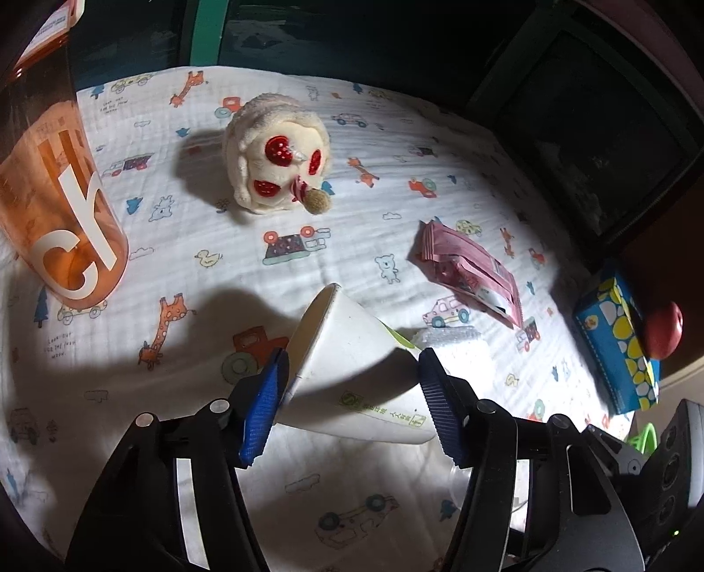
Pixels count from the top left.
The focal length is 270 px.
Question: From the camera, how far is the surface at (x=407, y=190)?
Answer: About 284 millimetres

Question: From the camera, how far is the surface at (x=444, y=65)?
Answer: About 378 millimetres

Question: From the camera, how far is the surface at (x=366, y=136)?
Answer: About 318 millimetres

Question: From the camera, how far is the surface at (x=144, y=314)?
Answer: About 135 millimetres

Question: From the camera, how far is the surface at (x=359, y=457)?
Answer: About 141 millimetres

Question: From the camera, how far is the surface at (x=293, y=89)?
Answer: About 284 millimetres

